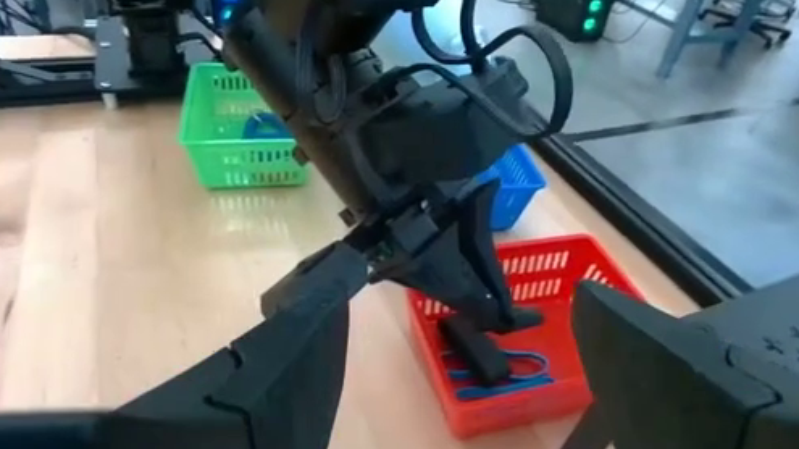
In which horizontal direction must the blue basket at pixel (530, 183) be translated to be centred in the frame?
Answer:
left
Is the claw hovering to the left of the red basket at pixel (548, 264)? True or false?
Answer:
true
Starting from the blue basket at pixel (530, 183), which way in the image do you go to reach the red basket at pixel (548, 264): up or down?
Answer:
down
